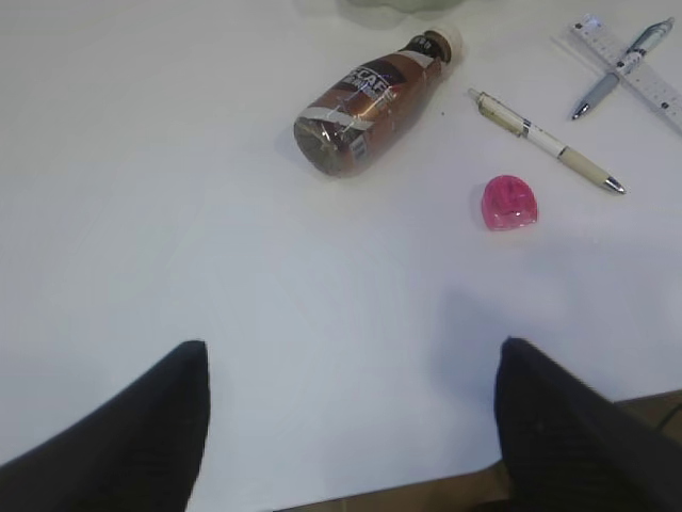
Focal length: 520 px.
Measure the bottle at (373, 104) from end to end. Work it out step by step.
Physical size ≈ 16.9 cm
Endpoints: (308, 159), (459, 34)
Apparent size = √((459 − 308)² + (159 − 34)²) = 196 px
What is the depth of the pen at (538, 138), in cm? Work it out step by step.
Physical size ≈ 14.9 cm
Endpoints: (469, 94), (623, 193)
Apparent size = √((623 − 469)² + (193 − 94)²) = 183 px
Distance = focal length × physical size ÷ apparent size = 520 × 14.9 ÷ 183 = 42.3 cm
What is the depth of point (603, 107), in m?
0.44
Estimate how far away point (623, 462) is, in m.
0.07
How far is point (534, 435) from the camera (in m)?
0.10
